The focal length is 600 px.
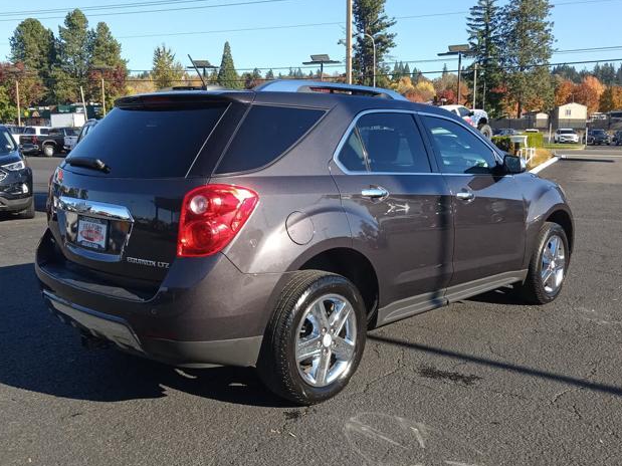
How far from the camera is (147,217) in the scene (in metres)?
3.18

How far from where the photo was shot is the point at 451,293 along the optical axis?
450 cm

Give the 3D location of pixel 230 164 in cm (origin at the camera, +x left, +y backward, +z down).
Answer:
(43, -319, -37)

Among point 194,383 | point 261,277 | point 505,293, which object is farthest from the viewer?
point 505,293

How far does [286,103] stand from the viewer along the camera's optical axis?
11.8 feet

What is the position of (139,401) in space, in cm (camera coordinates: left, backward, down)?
(103, -360, 101)

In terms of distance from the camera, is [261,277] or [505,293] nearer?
[261,277]

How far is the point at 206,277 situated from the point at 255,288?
271 mm

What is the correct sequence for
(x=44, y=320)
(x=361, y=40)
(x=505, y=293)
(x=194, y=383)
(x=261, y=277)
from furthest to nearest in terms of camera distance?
(x=361, y=40) → (x=505, y=293) → (x=44, y=320) → (x=194, y=383) → (x=261, y=277)

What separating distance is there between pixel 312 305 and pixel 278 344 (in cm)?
30

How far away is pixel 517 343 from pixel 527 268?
945 mm

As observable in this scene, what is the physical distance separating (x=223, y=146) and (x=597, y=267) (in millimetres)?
5361

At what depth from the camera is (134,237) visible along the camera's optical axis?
323 centimetres

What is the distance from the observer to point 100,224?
3427 mm

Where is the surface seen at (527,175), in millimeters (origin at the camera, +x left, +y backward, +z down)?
(-1931, -5353, -516)

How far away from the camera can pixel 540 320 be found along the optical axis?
5061mm

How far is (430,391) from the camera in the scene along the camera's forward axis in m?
3.70

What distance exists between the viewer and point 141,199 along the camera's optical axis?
321 cm

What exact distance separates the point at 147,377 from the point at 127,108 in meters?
1.75

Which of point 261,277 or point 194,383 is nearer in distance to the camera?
point 261,277

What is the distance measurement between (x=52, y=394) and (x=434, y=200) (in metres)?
2.78

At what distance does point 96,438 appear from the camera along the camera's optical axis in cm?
315

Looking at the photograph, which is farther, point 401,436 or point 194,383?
point 194,383
